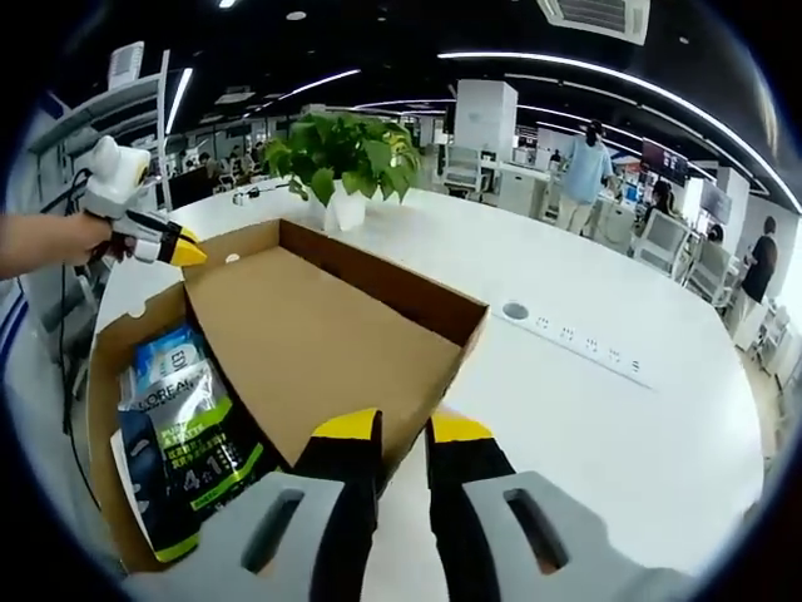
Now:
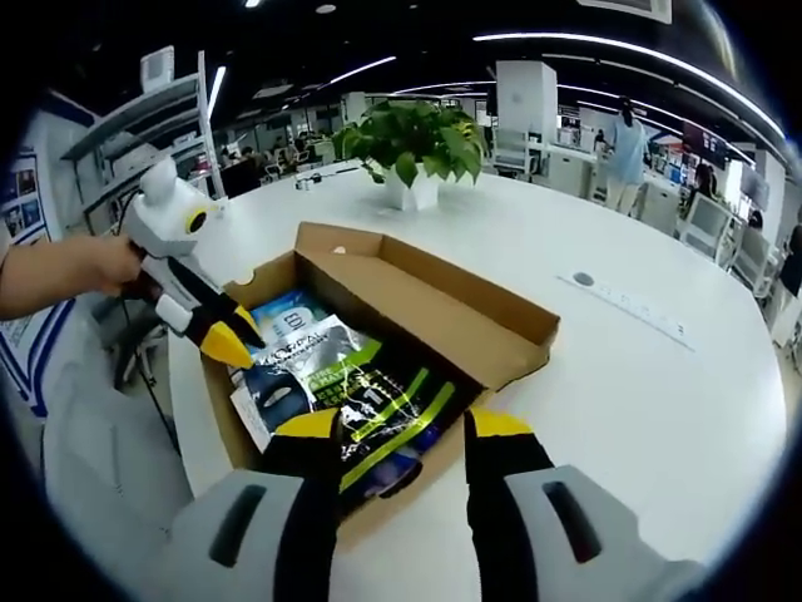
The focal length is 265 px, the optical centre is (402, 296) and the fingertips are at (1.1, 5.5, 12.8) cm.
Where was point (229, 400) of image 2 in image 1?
[109, 441]
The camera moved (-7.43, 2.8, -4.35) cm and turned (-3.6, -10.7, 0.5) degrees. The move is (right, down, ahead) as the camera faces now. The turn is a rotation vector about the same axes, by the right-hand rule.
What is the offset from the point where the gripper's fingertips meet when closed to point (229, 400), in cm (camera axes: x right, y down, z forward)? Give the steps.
Match in image 1: (109, 441)
Lens distortion: too large to triangulate
Depth by eye: about 18.3 cm
Right of the camera: about -15.1 cm
Down from the camera: about 9.2 cm
Offset = (right, down, depth) - fingertips = (-15.1, 9.2, 18.3) - (1.1, 5.5, 12.8) = (-16.2, 3.7, 5.5) cm
Would closing now pinch that exact spot? no
